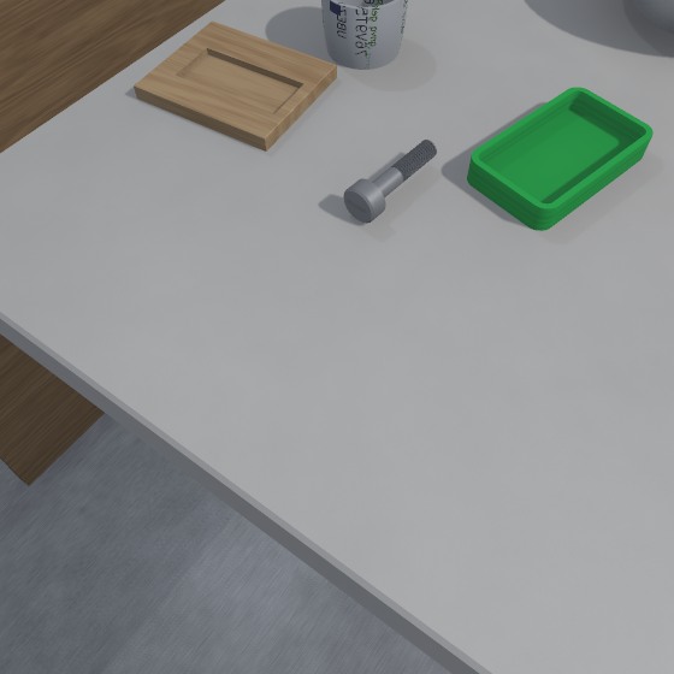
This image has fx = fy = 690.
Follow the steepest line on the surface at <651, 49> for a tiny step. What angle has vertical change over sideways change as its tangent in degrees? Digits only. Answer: 0
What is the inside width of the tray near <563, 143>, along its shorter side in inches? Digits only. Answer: 1.8
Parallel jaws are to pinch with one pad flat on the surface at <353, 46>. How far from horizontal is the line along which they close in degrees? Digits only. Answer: 5
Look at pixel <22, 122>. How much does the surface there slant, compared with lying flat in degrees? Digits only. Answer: 90
